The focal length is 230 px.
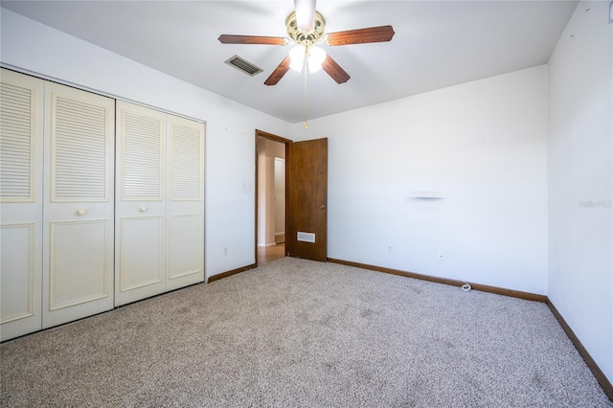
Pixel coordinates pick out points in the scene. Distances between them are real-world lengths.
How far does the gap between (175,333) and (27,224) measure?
1467 millimetres

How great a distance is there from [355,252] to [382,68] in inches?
101

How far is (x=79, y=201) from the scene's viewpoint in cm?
208

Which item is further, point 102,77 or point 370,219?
point 370,219

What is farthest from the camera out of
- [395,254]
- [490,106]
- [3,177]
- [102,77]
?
[395,254]

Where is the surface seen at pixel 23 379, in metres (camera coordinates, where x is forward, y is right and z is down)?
(1.37, -1.69, 1.05)

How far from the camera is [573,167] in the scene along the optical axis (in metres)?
1.80

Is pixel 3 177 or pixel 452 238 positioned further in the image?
pixel 452 238

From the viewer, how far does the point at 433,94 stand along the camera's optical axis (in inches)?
119

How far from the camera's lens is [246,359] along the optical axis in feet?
5.07

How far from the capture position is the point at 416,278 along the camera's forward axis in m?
3.14

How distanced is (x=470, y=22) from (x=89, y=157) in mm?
3499

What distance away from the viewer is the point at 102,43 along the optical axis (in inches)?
83.0

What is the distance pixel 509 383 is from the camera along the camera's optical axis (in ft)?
4.42

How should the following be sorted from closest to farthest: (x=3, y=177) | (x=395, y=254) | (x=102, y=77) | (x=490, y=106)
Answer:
(x=3, y=177), (x=102, y=77), (x=490, y=106), (x=395, y=254)

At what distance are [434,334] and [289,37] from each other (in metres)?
2.70

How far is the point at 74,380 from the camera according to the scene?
4.48 ft

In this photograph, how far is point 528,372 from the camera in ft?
4.73

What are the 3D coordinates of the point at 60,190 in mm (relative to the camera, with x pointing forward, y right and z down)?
(1982, -2122, -120)

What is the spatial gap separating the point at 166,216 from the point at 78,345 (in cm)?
133

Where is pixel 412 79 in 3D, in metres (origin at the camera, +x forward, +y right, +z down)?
(2.74, 1.26, -1.48)

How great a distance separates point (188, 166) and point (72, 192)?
109cm

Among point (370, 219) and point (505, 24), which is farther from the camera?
point (370, 219)
